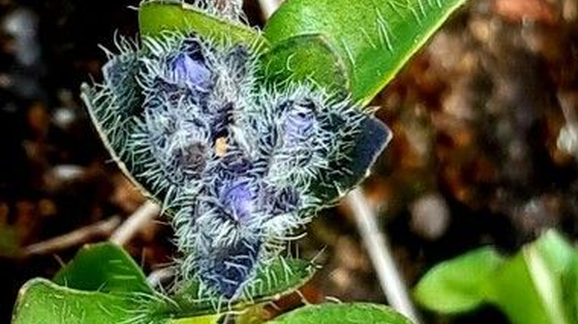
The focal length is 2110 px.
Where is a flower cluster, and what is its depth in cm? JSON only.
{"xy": [228, 148], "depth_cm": 10.5}
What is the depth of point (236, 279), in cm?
10.8
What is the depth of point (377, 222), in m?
0.155
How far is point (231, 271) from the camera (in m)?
0.108
